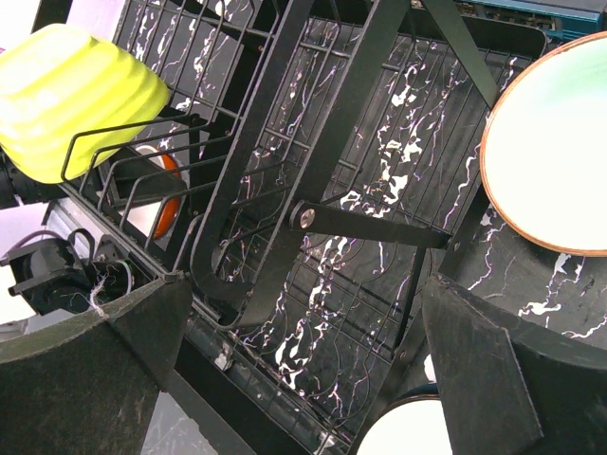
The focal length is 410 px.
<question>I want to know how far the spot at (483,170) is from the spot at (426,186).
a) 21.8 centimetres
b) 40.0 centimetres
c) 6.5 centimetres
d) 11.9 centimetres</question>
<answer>d</answer>
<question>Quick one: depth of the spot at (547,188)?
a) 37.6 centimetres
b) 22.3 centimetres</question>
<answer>b</answer>
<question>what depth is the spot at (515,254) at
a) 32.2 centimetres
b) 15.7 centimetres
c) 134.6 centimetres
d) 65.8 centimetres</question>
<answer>a</answer>
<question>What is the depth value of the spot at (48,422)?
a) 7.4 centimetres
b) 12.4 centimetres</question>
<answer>a</answer>
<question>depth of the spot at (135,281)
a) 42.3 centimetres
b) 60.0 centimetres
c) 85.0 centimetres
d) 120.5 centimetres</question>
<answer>b</answer>
